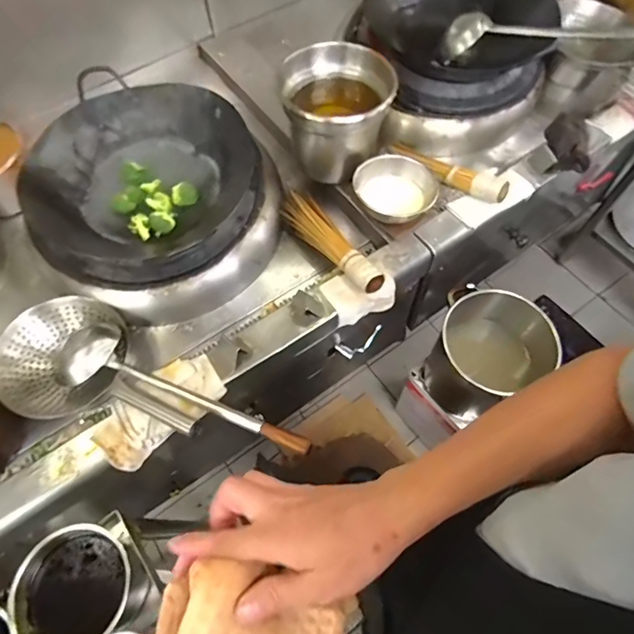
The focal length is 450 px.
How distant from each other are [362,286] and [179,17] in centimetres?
91.0

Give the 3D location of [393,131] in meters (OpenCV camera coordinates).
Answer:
(0.185, -0.448, 1.078)

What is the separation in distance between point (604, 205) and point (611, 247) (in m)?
0.19

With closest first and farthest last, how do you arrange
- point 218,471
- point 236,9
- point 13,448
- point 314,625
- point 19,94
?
point 314,625 < point 13,448 < point 19,94 < point 236,9 < point 218,471

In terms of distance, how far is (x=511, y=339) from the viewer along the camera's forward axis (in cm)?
109.1

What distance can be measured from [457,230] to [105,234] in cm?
70.8

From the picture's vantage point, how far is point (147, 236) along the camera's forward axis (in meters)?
0.84

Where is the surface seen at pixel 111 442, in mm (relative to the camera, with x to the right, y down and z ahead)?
(-347, 211, 752)

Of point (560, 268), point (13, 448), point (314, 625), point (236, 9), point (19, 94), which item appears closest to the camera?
point (314, 625)

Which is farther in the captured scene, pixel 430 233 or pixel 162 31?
pixel 162 31

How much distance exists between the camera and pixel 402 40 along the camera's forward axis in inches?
40.65

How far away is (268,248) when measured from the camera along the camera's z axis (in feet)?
3.09

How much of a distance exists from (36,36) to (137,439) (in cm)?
97.1

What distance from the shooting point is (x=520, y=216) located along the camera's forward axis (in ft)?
5.57

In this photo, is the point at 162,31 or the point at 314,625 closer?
the point at 314,625

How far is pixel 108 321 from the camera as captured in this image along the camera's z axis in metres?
0.85

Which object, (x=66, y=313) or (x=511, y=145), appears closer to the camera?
(x=66, y=313)

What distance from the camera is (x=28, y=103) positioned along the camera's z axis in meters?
1.08

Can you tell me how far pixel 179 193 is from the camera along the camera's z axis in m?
0.88

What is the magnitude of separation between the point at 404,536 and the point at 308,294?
61.9cm

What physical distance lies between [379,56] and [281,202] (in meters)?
0.34

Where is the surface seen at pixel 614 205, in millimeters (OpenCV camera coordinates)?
(1059, -396, 1588)

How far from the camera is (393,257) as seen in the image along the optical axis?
3.056 feet
